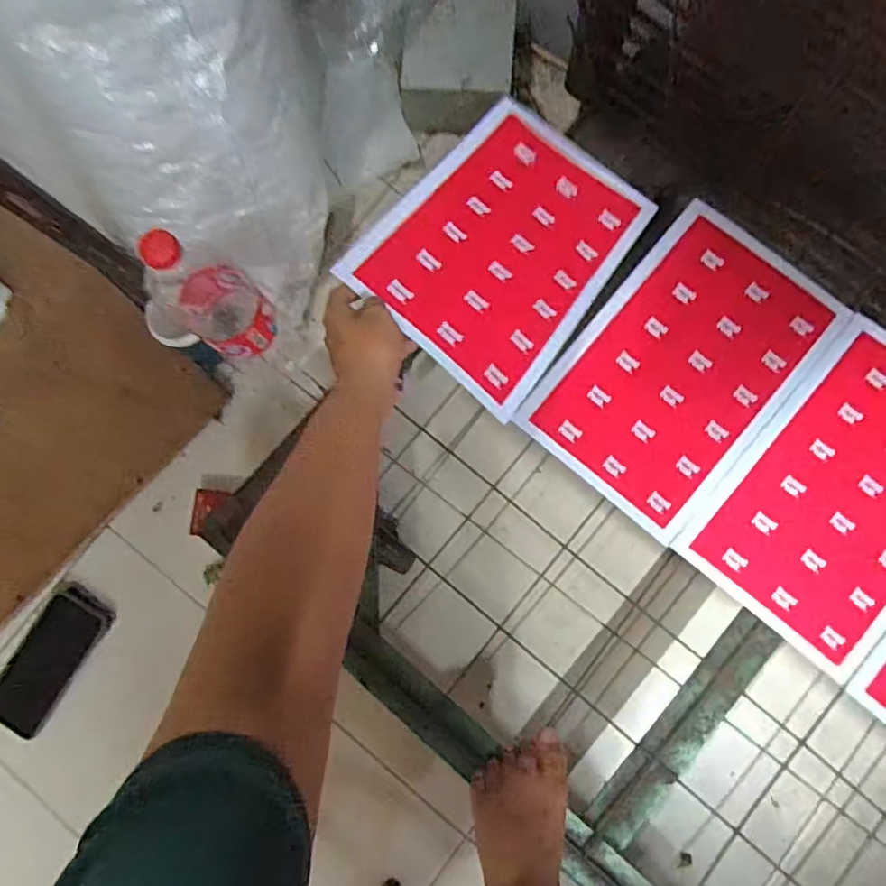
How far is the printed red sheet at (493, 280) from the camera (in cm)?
60.2
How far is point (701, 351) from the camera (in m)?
0.62
